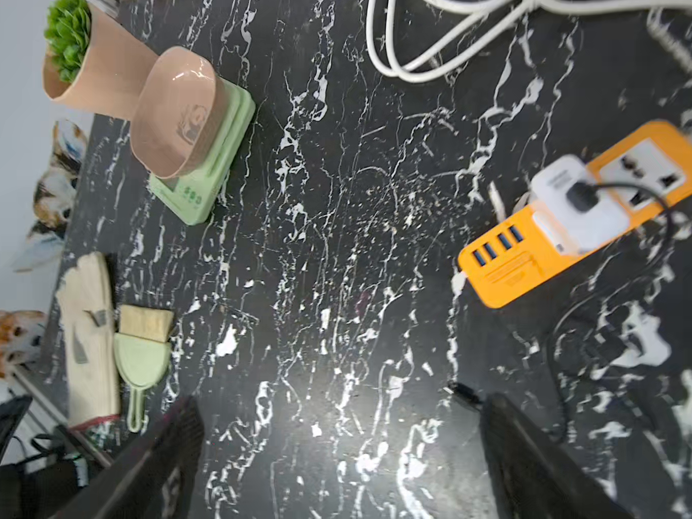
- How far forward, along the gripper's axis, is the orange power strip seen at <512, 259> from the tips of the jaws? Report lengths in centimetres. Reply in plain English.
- In the gripper's forward direction, the gap from the tips to the orange power strip seen at <512, 259> measures 15.5 centimetres.
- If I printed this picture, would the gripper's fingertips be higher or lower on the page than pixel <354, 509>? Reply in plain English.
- In the picture, the gripper's fingertips appear higher than pixel <354, 509>.
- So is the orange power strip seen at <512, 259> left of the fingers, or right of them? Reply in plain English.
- In the photo, the orange power strip seen at <512, 259> is found to the right of the gripper.
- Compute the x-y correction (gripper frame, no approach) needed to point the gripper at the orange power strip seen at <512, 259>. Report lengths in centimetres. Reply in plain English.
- To center the orange power strip seen at <512, 259> on the tool axis, the gripper moves 12.4 centimetres right and 5.2 centimetres down.
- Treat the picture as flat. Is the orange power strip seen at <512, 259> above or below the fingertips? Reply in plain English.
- The orange power strip seen at <512, 259> appears above the fingertips in the picture.
